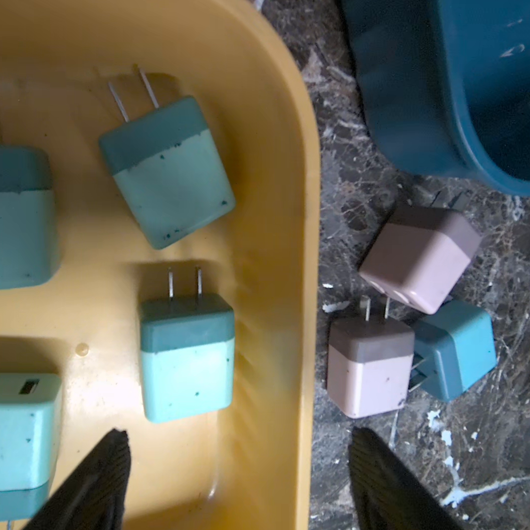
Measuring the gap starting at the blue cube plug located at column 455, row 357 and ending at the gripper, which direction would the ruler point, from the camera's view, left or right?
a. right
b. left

b.

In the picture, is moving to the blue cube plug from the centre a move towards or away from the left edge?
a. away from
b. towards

a.

